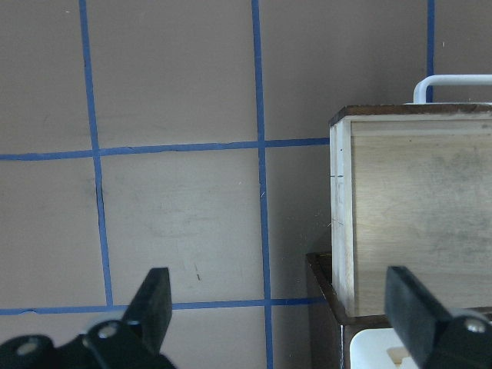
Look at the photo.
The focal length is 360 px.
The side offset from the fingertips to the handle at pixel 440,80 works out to 17.4 centimetres right.
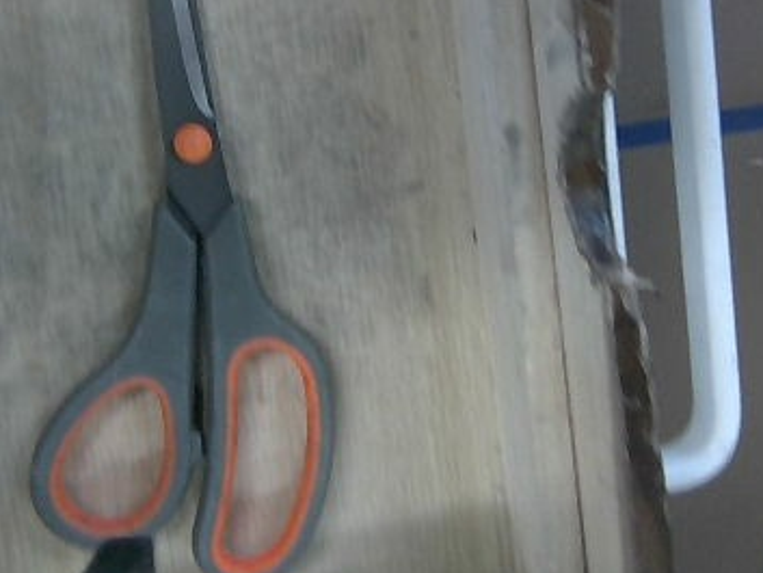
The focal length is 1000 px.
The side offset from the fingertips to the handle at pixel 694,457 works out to 6.8 centimetres right.
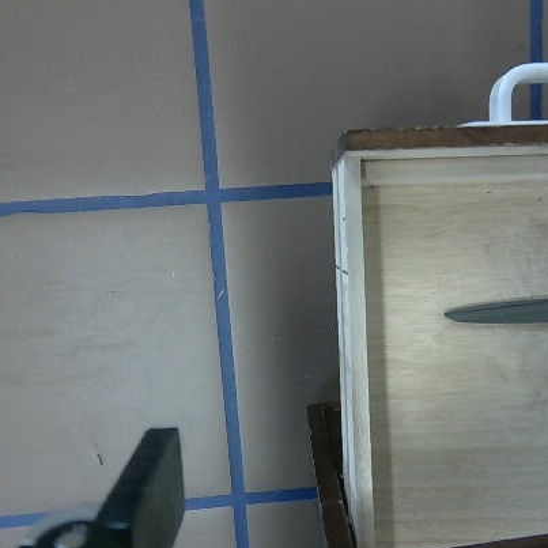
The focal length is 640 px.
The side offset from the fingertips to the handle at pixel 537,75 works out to 9.1 centimetres right.
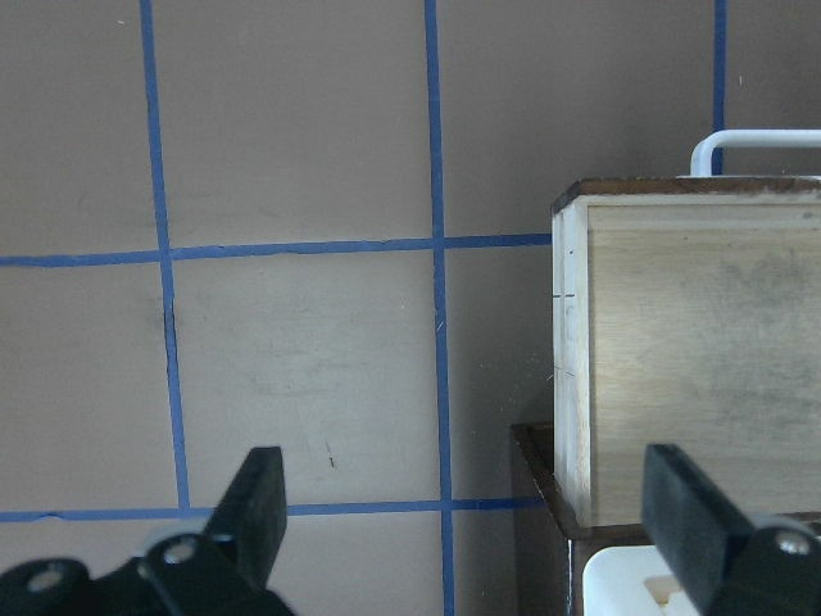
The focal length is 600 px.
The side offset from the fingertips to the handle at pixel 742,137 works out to 18.2 centimetres right.
